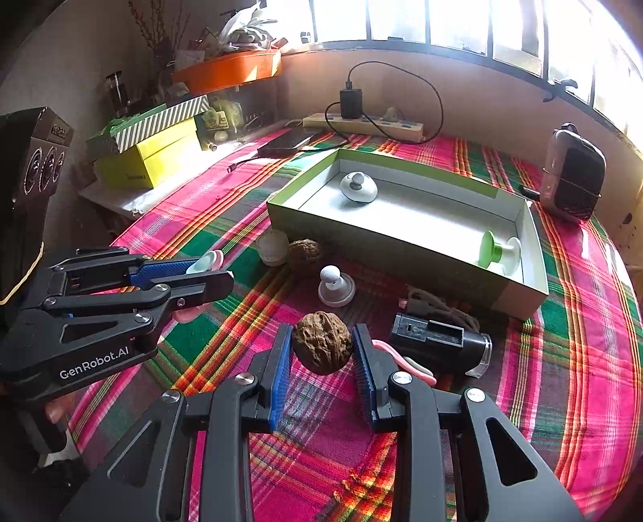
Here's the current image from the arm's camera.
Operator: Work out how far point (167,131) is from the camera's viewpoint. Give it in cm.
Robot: 34.7 cm
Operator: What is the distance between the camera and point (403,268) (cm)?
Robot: 17.6 cm
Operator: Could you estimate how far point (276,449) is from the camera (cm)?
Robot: 11.0 cm
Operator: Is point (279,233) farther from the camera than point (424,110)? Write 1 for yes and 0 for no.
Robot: 0
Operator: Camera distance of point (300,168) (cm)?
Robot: 33.3 cm
